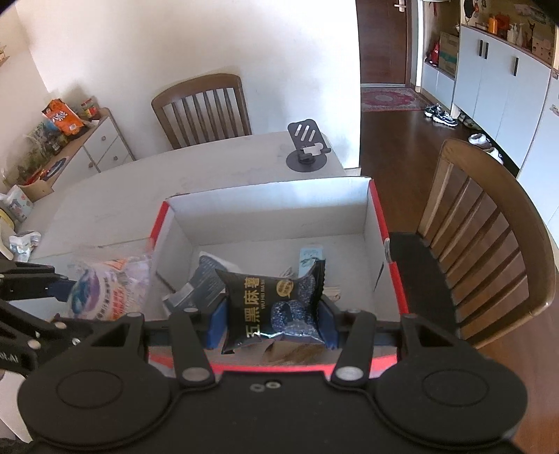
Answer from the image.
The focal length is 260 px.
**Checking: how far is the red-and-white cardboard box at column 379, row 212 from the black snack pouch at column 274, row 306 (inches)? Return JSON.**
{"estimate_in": 7.7}

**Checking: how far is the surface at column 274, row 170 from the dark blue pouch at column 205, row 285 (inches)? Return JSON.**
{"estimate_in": 11.8}

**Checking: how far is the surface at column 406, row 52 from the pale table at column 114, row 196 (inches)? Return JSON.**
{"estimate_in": 122.6}

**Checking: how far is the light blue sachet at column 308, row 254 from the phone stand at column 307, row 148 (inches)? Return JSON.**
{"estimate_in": 8.9}

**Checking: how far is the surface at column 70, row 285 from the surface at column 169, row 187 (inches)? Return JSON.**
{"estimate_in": 16.5}

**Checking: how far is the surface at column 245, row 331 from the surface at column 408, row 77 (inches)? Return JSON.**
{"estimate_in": 130.1}

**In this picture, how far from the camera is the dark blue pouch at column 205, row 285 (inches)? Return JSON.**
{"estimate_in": 11.9}

